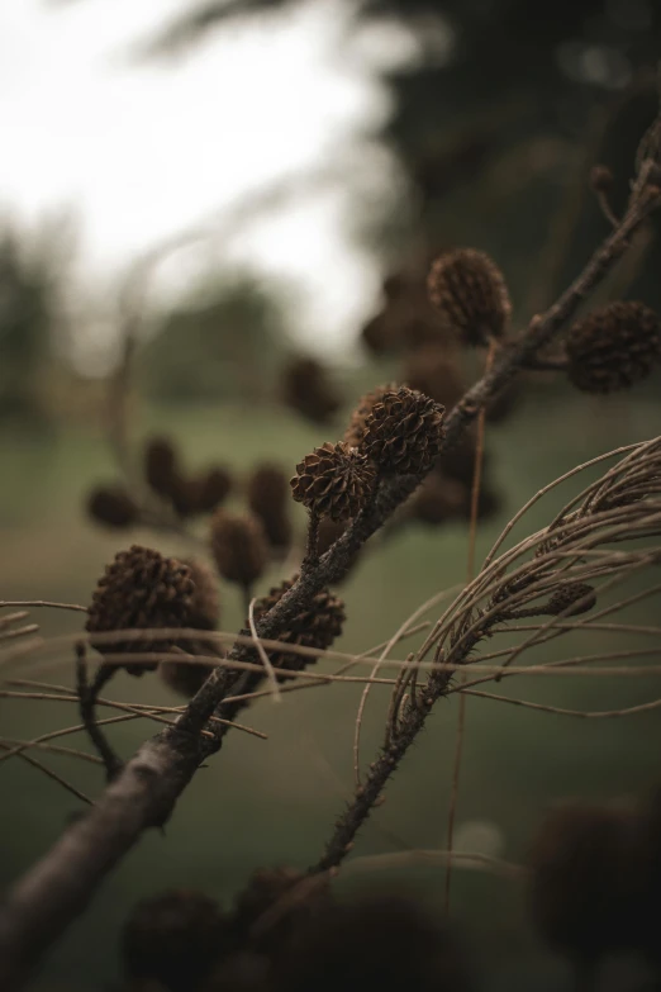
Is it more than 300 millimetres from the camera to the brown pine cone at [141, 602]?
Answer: no
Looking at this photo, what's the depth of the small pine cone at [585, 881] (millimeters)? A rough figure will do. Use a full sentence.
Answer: The camera depth at the small pine cone at [585, 881] is 133 millimetres.
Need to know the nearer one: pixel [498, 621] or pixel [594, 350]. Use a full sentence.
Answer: Checking pixel [498, 621] against pixel [594, 350], the one with less depth is pixel [498, 621].
